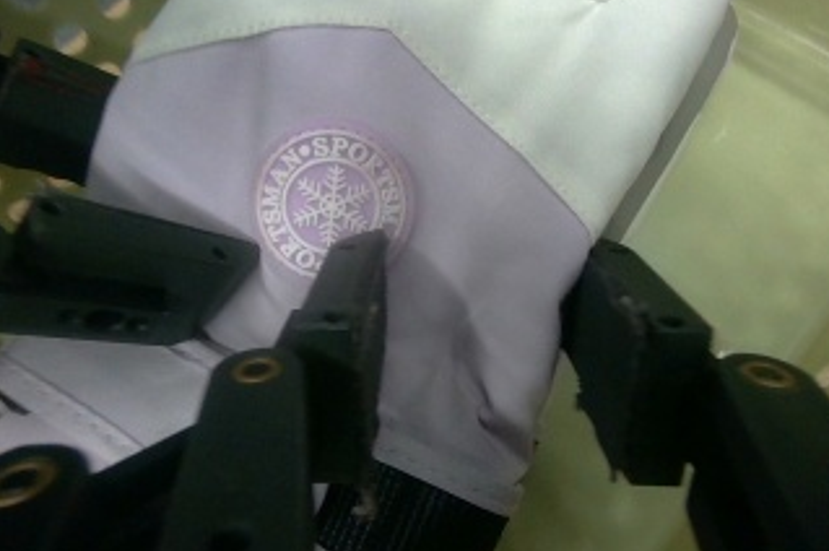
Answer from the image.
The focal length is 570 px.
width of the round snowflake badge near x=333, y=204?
2.4 cm.

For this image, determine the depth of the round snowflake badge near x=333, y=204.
9.2 cm.

